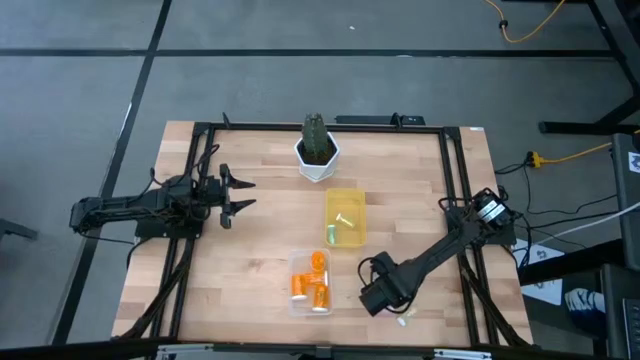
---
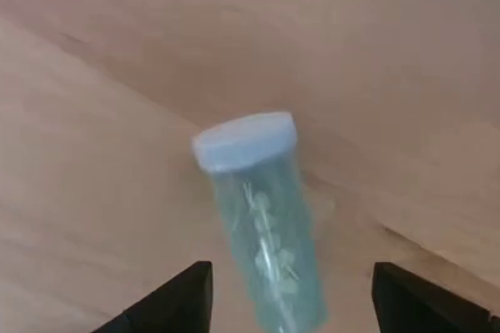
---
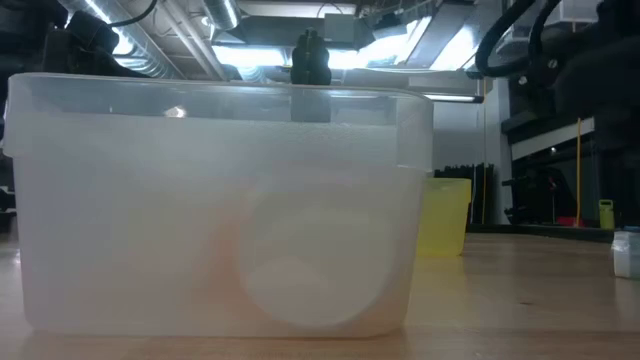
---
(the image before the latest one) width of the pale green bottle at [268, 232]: 2.8 cm
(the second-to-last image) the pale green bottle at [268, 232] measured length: 7.6 cm
